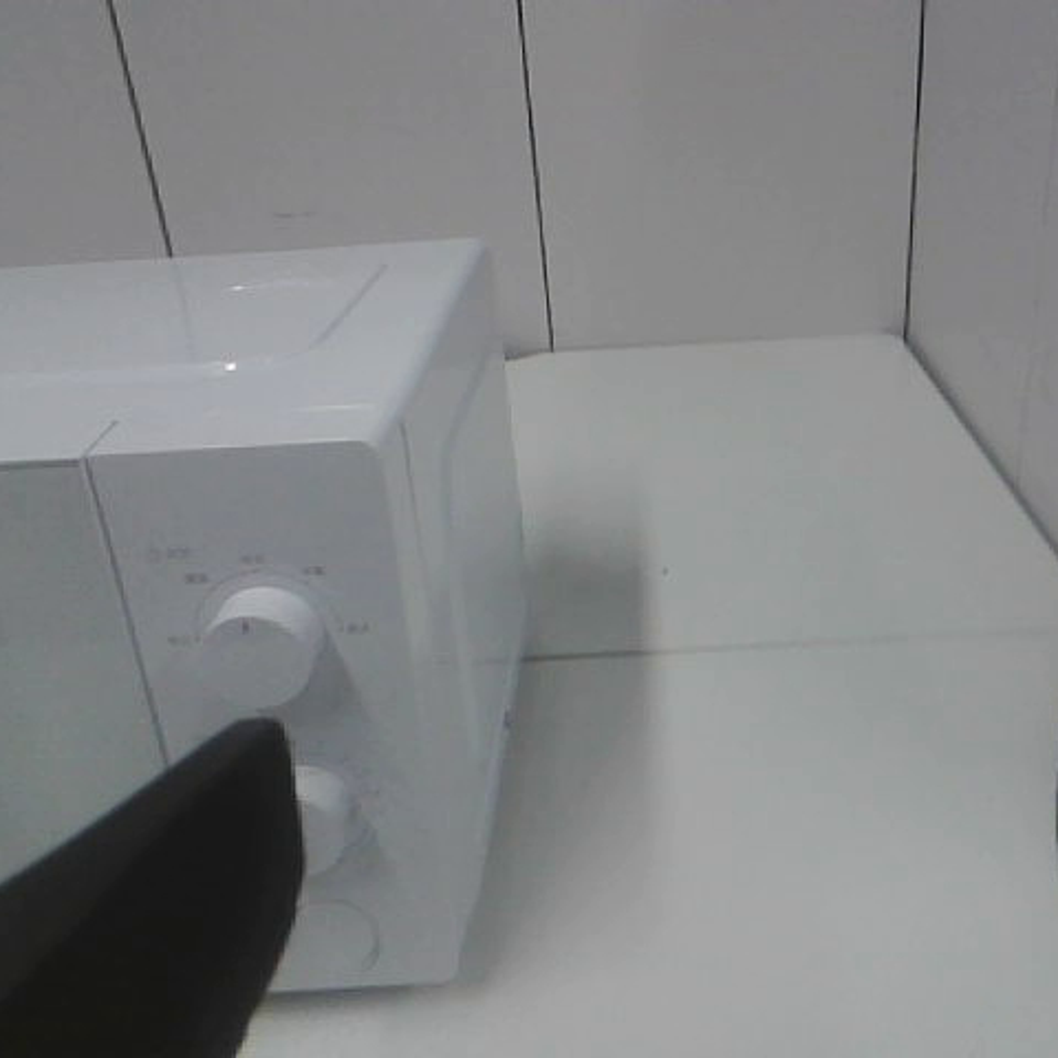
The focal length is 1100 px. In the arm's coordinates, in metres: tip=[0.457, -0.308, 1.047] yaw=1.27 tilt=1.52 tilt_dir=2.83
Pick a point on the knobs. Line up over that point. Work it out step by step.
Knobs: pixel (261, 640)
Going straight down, the gripper lands: below the image
Error right in the image ≈ -0.094 m
Error up in the image ≈ 0.151 m
Image right, in the arm's axes = (cos(yaw), sin(yaw)) = (cos(1.27), sin(1.27)) = (0.296, 0.955)
Image up, in the arm's axes = (-sin(yaw), cos(yaw)) = (-0.955, 0.296)
Move = error right × image right + error up × image up = -0.094 × (0.296, 0.955) + 0.151 × (-0.955, 0.296) = (-0.172, -0.045) m
New position = tip + move = (0.457, -0.308) + (-0.172, -0.045) = (0.285, -0.353) m
Distance to move = √((-0.172)² + (-0.045)²) = 0.178 m
Already lined up (within 0.02 m)? 0.178 ≥ 0.02, so no
